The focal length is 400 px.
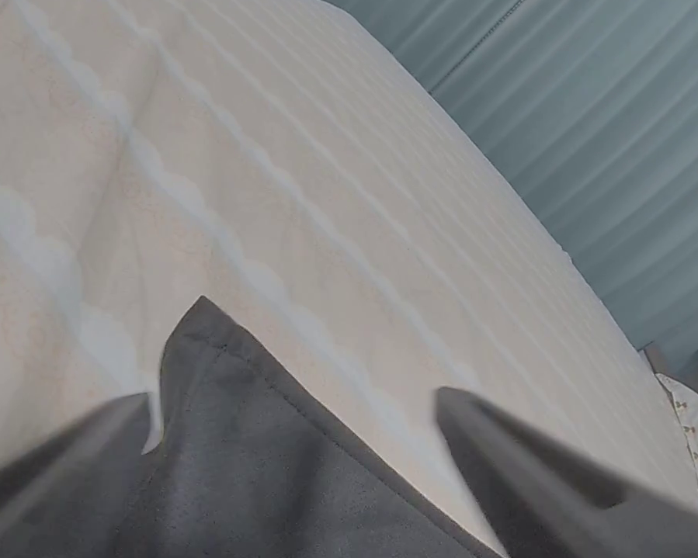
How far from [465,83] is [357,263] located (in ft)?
3.973

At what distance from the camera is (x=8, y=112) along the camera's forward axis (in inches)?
4.58

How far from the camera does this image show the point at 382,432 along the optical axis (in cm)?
18.4

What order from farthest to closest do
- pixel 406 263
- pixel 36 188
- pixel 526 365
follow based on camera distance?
1. pixel 526 365
2. pixel 406 263
3. pixel 36 188

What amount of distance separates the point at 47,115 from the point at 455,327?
28.0cm

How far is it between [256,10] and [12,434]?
1.653ft

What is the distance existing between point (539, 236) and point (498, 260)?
1.534ft

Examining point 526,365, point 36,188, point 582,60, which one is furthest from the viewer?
point 582,60

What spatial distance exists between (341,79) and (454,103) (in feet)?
3.024

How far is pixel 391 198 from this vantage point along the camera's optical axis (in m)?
0.347

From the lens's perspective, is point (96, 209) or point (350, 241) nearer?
point (96, 209)

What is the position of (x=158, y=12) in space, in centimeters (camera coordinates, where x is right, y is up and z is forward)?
(-14.4, 20.2, 24.2)

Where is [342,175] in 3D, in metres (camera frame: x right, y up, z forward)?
(-0.004, 0.078, 0.301)

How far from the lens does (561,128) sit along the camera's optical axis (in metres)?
1.186

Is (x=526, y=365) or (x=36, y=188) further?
(x=526, y=365)

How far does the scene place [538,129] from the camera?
1.211 metres

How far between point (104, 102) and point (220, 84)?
10.5 centimetres

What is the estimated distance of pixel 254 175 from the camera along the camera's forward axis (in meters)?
0.218

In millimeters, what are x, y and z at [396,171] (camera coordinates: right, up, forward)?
(49, 106, 397)

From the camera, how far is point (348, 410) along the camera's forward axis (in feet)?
0.579

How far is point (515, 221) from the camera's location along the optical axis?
742 mm

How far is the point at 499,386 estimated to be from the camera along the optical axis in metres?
0.294

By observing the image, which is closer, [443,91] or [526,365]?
[526,365]
